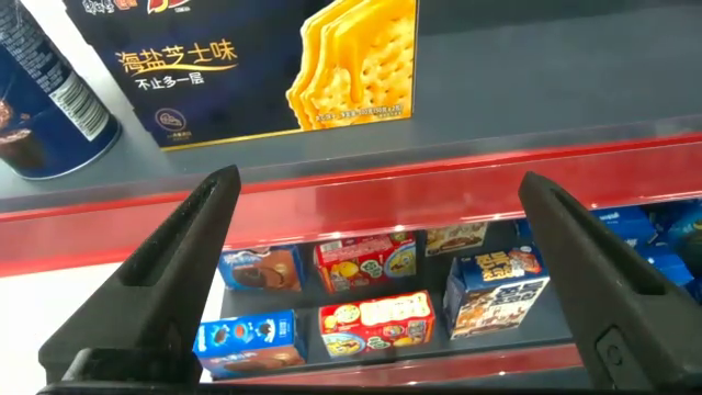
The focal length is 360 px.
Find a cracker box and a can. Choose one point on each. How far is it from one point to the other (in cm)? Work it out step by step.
Cracker box: pixel (235, 70), depth ≈ 19.0 cm
Can: pixel (59, 126), depth ≈ 20.6 cm
Gap across the image ≈ 11.1 cm
Depth gap = 20.6 − 19.0 = 1.6 cm
Distance = √(gap across the image² + depth gap²) = √(11.1² + 1.6²) = 11.2 cm
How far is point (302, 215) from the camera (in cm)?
21.3
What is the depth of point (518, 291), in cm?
42.4
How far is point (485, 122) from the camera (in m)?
0.218
